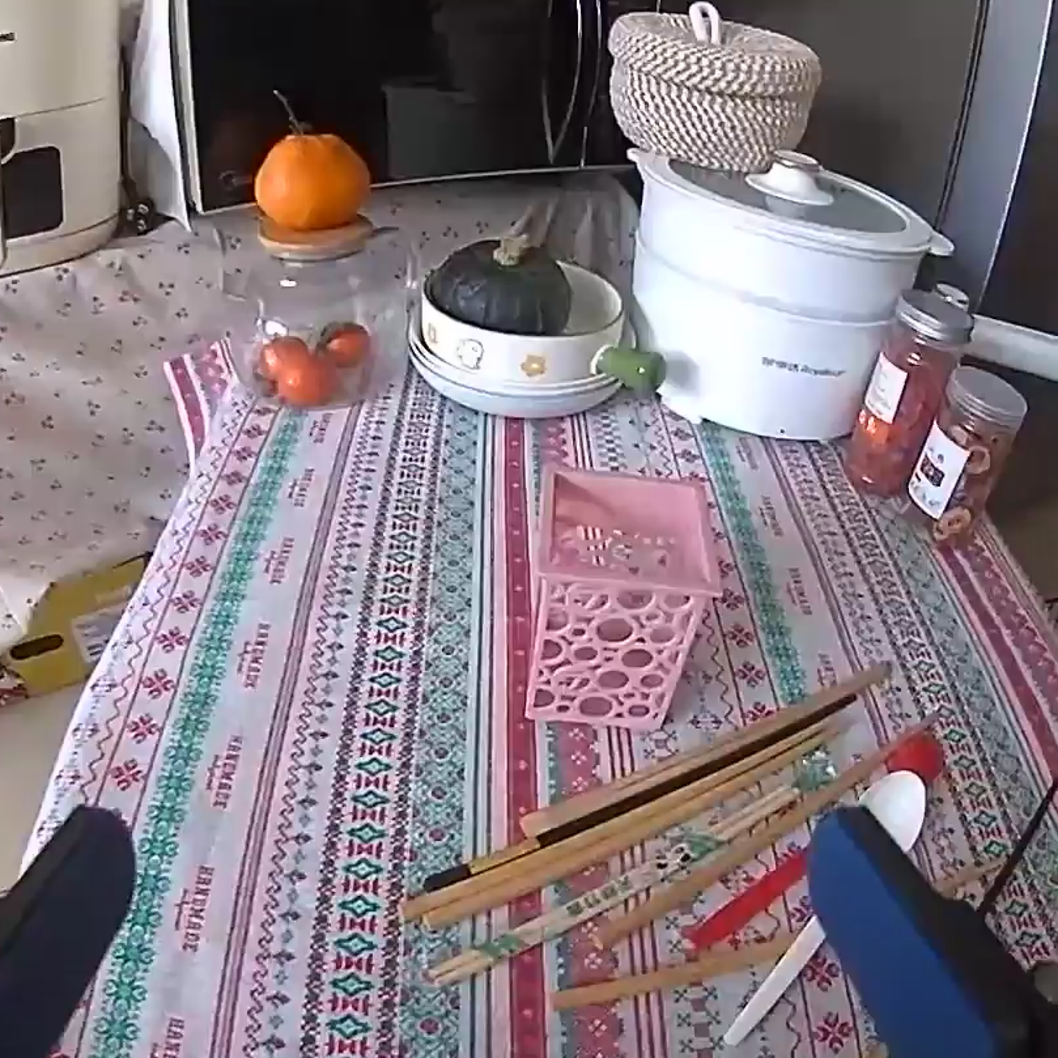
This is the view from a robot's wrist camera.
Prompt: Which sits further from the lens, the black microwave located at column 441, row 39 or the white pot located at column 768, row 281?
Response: the black microwave

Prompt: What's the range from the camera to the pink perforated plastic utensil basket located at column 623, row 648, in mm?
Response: 342 mm

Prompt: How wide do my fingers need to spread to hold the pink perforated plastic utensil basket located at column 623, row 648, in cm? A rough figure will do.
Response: 7 cm

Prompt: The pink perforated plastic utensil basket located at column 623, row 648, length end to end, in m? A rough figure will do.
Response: 0.12 m

